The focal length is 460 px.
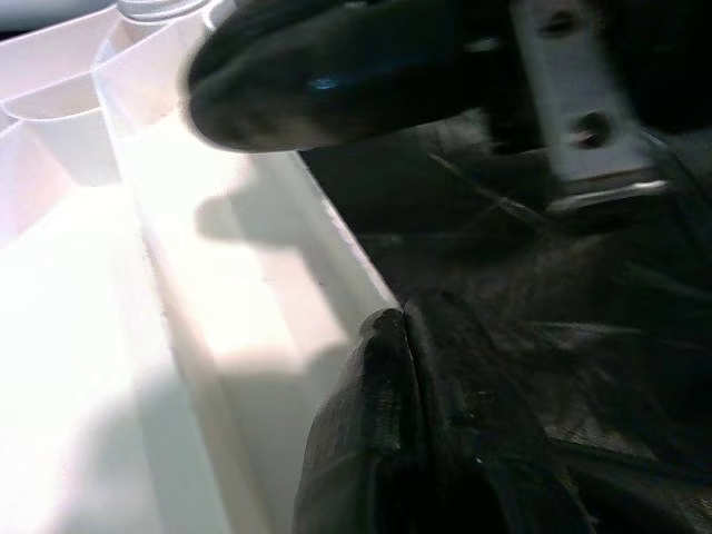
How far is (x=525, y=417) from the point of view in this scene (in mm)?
60

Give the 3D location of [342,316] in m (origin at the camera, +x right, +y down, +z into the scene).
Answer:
(-0.005, 0.014, 0.129)

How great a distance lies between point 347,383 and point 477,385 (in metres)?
0.019

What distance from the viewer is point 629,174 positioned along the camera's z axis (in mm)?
81

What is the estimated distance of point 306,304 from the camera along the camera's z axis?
139 millimetres

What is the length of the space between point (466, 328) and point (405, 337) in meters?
0.010

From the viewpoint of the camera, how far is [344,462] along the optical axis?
0.060m

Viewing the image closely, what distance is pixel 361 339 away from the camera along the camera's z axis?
0.292 feet

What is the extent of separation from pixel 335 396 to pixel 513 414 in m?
0.030

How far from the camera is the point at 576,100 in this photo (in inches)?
3.52

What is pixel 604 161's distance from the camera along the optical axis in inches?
3.33

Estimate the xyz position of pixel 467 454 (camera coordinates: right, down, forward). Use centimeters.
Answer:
(1.4, 2.4, 5.7)

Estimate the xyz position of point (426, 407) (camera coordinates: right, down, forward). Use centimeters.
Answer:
(1.0, 2.0, 6.6)

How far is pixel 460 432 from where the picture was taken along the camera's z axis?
0.060 m

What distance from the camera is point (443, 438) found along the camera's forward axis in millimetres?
60

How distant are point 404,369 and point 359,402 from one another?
0.011m

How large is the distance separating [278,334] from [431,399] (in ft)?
0.253

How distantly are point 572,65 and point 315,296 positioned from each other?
0.296ft
